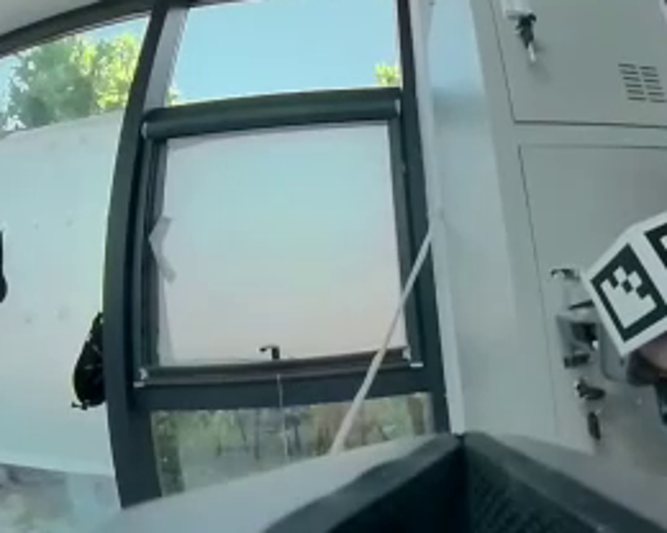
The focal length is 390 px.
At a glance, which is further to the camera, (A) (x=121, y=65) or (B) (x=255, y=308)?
(A) (x=121, y=65)

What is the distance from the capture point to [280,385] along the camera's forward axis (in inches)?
42.67

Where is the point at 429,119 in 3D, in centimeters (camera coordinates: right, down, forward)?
(25.0, -41.1, 100.4)

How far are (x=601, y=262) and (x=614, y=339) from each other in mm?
54

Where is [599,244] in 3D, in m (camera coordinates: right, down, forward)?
(0.284, -0.022, 0.352)

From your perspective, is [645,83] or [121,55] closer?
[645,83]

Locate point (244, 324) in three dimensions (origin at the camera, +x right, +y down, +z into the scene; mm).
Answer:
(-261, 168, 1175)

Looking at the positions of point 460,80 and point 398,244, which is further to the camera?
point 398,244

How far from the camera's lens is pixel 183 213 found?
4.146 ft

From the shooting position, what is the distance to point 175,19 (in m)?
1.40

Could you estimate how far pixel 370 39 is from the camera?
4.301 feet

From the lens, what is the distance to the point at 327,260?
1.16 meters

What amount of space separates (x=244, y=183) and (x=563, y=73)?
1.02 meters

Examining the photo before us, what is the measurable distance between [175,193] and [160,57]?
52.7cm

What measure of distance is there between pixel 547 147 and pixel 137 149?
4.126 ft

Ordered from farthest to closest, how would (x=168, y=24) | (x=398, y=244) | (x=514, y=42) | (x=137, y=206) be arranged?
(x=168, y=24) → (x=137, y=206) → (x=398, y=244) → (x=514, y=42)

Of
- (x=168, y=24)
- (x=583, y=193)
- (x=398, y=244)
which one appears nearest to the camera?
(x=583, y=193)

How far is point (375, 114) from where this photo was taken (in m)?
1.17

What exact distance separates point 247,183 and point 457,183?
814 millimetres

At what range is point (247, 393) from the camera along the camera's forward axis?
1104 millimetres

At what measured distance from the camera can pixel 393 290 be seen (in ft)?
3.67

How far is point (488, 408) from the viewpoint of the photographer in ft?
1.62

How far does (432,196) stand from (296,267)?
0.46m
